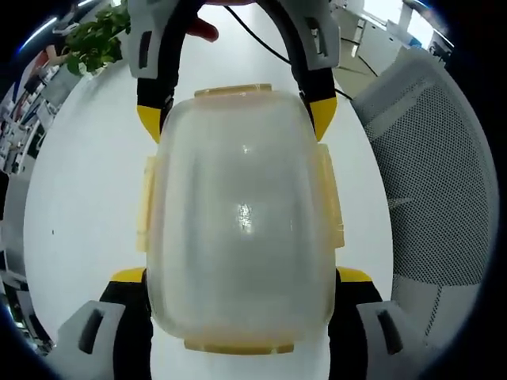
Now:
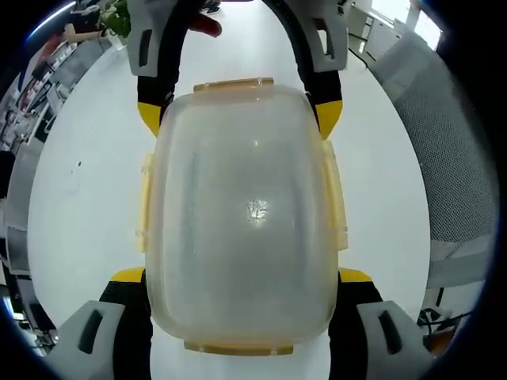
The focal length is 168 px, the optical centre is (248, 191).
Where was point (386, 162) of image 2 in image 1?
hidden
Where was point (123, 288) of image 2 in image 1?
on the gripper
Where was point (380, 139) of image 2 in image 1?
hidden
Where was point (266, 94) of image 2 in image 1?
moved
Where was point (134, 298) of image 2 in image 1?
on the gripper
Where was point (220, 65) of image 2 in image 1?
[145, 138]
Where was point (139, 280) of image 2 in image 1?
on the gripper
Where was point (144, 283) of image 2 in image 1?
on the gripper
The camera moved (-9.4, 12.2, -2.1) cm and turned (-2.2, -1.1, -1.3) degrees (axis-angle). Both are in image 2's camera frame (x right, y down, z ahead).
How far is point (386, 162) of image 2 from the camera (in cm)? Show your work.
In image 1: hidden, so can't triangulate
Estimated depth ≈ 15.6 cm
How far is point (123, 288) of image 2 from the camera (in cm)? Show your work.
In image 1: it moves with the camera, so can't triangulate
Estimated depth ≈ 5.8 cm
